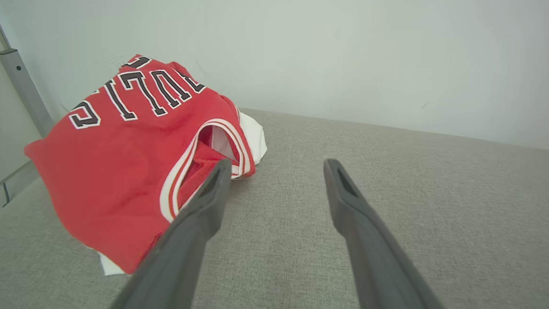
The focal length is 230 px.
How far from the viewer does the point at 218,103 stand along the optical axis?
10.16 inches

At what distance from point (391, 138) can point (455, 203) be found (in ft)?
0.459

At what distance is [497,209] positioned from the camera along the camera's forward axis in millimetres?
264

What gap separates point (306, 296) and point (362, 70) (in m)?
0.487

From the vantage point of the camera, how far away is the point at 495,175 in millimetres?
319

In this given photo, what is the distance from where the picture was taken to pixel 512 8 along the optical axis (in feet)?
1.376

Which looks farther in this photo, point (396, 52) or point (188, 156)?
point (396, 52)

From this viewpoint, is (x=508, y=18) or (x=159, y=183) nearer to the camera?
(x=159, y=183)

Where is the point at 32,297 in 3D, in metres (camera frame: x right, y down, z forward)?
(-0.184, 0.110, 0.170)

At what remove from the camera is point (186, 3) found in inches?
18.76

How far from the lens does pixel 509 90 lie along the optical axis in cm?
51.2

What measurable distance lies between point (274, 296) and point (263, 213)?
0.074m

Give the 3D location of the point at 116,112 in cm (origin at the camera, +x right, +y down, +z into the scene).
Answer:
(-15.6, -4.2, 22.4)

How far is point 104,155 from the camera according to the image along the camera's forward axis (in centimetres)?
20.3

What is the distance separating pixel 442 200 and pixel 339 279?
165 millimetres

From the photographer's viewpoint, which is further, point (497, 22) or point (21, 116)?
point (21, 116)

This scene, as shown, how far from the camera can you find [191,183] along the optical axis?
0.222m

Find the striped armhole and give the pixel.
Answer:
(209,141)
